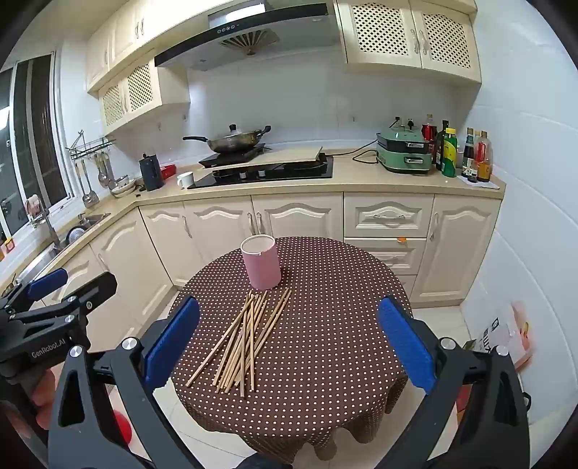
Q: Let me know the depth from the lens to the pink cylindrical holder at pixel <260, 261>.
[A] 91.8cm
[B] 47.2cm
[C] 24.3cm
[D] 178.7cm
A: B
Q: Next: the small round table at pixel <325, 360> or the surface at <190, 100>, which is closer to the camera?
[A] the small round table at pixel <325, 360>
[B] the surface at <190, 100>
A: A
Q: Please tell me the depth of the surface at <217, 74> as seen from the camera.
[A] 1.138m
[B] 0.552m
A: A
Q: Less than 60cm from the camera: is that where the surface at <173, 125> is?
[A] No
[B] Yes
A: A
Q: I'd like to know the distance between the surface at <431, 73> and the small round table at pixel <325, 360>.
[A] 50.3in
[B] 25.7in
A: A
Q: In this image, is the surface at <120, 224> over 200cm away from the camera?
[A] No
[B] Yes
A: A
